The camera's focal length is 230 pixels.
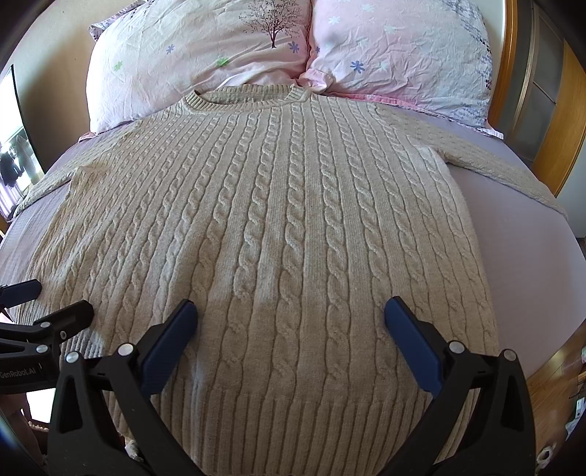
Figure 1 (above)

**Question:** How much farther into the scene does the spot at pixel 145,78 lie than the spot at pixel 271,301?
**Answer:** Approximately 6.3 inches.

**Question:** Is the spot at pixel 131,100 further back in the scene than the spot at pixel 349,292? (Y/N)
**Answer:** Y.

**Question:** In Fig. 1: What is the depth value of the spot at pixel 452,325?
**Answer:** Approximately 4.1 inches.

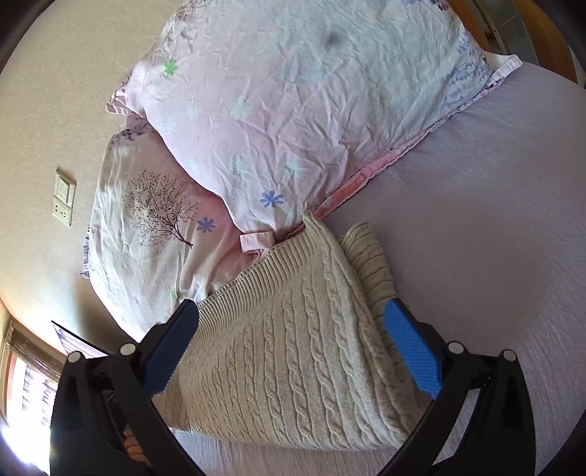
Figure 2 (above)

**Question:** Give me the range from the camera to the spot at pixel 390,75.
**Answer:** Approximately 6.1 inches.

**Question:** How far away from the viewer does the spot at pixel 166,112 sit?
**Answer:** Approximately 8.3 inches.

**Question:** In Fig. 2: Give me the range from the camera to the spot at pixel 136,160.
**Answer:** Approximately 10.6 inches.

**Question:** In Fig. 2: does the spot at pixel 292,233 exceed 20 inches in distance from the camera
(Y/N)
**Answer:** N.

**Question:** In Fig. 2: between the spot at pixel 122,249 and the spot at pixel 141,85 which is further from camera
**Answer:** The spot at pixel 122,249.

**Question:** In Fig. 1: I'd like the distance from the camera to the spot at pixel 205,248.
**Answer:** Approximately 5.6 inches.

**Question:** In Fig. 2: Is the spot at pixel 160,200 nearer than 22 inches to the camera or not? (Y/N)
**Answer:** Y.

